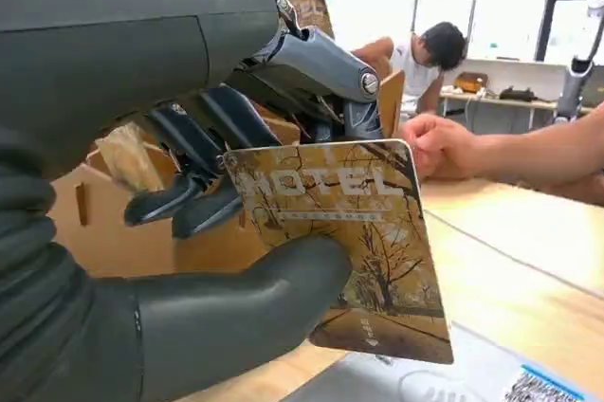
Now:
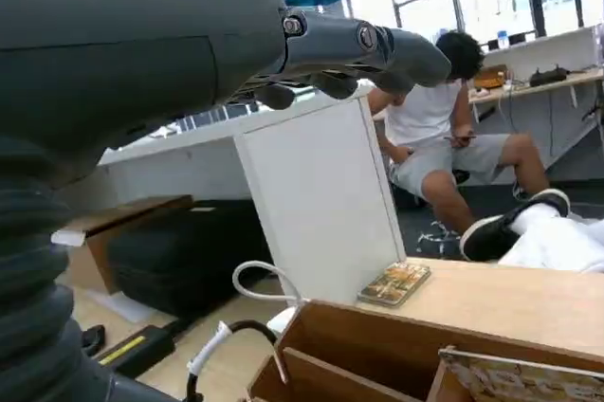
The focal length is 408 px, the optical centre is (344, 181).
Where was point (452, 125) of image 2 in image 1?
[419, 107]
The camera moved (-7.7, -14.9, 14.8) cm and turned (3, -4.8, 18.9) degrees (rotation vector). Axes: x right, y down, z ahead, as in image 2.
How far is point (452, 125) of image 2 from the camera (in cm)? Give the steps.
In image 1: (419, 107)
Lens distortion: small
With the camera's turn undone = (419, 107) rotated by (-3, 4.8, -18.9) degrees = (428, 102)
Disparity in x = 428 − 452 = -24 px
Pixels from centre = 428 − 344 = 84 px
Depth = (focal length × move right − pixels from centre × move ahead) / disparity = (408 × (-7.7) − 84 × 14.8) / (-24) = (-3141.6 − 1243.2) / (-24) = -4384.8 / (-24) = 182.7 cm
